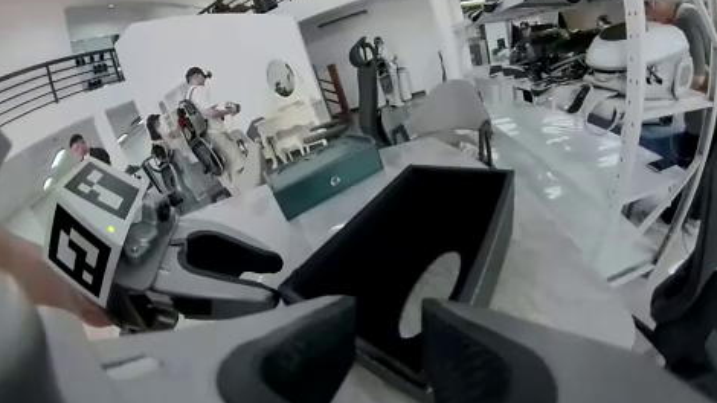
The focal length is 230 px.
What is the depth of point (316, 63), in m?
4.681
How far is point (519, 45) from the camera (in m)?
1.150
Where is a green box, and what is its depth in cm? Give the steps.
Position in the image: (307, 182)
Opposite edges: (277, 198), (375, 145)
Apparent size = sqrt((375 - 277)^2 + (198 - 145)^2) = 111 px
Physical size: about 23.5 cm
Depth = focal length * physical size / apparent size = 230 * 23.5 / 111 = 48.7 cm
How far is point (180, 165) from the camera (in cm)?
342.1
